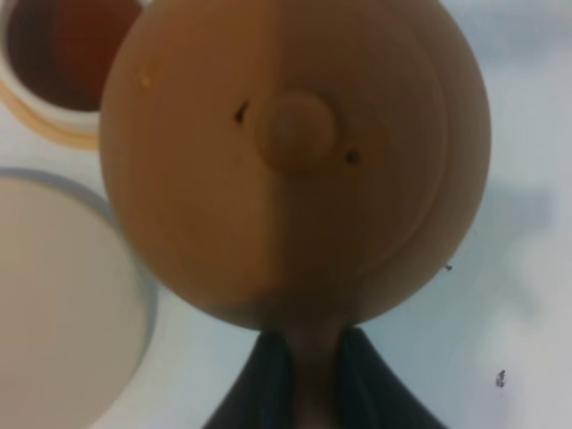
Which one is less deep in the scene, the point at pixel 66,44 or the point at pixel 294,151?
point at pixel 294,151

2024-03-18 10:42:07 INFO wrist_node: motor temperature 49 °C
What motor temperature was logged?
49 °C

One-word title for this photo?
Closeup

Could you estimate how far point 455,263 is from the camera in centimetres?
27.4

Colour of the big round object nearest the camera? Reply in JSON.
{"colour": "brown"}

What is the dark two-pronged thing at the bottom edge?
It looks like the gripper's fingers.

